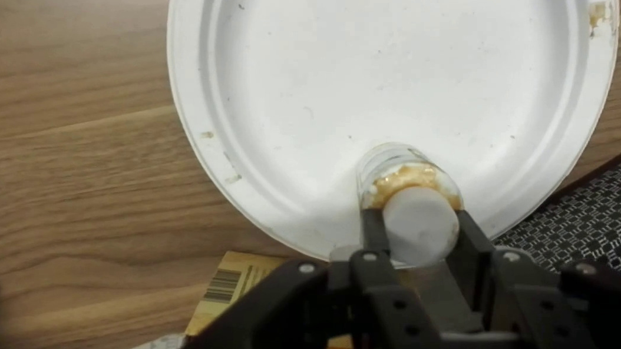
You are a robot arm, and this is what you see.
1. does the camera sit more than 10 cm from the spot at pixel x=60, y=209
Yes.
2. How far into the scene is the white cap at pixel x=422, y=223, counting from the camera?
~15.1 cm.
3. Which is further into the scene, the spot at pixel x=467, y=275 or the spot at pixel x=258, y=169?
The spot at pixel x=258, y=169.
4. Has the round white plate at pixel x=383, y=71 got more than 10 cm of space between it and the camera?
Yes.
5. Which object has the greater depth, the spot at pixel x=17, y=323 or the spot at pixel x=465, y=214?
The spot at pixel x=17, y=323.
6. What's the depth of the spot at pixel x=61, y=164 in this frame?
~24.9 cm.
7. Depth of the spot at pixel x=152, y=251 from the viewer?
~25.9 cm.
